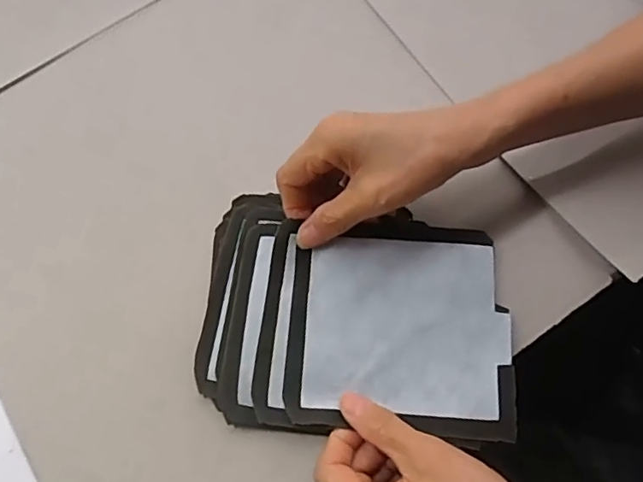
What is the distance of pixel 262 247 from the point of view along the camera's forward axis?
0.36 m

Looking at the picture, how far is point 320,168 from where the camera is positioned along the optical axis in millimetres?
327

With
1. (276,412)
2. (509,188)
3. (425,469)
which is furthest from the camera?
(509,188)

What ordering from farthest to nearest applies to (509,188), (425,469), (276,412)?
(509,188) → (276,412) → (425,469)

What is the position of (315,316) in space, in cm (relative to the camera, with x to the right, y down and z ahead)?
(-0.3, 4.7, 34.6)

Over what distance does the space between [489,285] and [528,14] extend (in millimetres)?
247

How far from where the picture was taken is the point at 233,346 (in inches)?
13.90

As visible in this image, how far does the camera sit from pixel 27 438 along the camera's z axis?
34.8cm

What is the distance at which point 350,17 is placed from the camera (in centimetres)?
43.9

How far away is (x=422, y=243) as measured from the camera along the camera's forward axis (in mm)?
357

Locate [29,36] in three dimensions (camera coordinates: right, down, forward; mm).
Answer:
(-229, -161, 444)

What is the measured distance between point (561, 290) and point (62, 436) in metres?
0.33

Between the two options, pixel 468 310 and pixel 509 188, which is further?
pixel 509 188

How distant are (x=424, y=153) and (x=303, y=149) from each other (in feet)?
0.23

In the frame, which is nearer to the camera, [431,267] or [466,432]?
[466,432]

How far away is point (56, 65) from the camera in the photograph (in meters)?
0.44

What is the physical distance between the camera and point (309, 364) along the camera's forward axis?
0.34m

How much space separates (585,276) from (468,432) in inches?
5.00

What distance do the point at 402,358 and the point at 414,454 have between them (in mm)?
60

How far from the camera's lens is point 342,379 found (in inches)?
13.23

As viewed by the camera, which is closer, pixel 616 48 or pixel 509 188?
pixel 616 48

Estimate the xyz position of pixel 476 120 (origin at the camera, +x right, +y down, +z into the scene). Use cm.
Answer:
(8.6, -6.6, 30.5)

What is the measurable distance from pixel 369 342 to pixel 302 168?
11.3 cm
